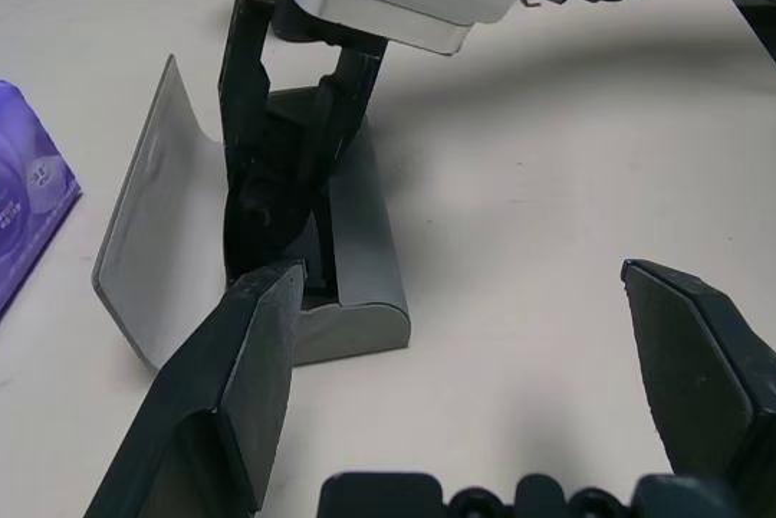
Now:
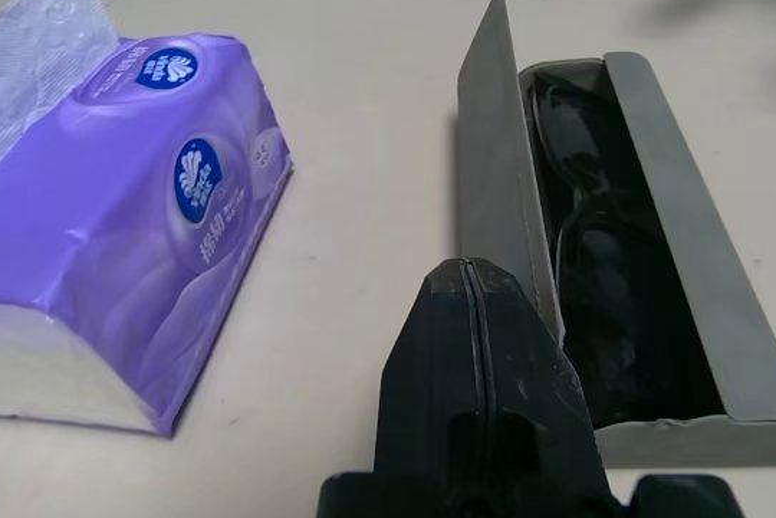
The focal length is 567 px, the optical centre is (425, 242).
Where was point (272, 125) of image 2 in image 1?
[52, 154]
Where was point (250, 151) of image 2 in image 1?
[26, 172]
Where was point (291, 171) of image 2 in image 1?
[78, 194]
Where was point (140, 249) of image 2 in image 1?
out of view
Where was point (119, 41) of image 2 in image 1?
out of view
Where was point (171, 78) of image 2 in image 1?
out of view
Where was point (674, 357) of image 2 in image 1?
[319, 276]
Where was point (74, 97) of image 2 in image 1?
out of view
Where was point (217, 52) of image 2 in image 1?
out of view
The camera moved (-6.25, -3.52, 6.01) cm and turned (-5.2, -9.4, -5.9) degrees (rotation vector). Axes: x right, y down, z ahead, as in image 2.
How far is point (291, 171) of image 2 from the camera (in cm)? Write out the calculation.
Same point in image 1: (78, 194)
Lens distortion: small
Corrected for the turn = (78, 194) rotated by (5.2, 9.4, 5.9) degrees = (200, 119)
Parallax in x = 200 - 291 = -91 px
Pixels from centre = 200 - 425 = -225 px
Depth = (focal length × move right - pixels from centre × move ahead) / parallax = (567 × (-6.25) - (-225) × 6.01) / (-91) = (-3543.75 - (-1352.25)) / (-91) = -2191.5 / (-91) = 24.1 cm
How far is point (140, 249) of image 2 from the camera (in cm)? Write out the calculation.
Same point in image 1: out of view, so can't triangulate
Depth by eye ≈ 14.4 cm
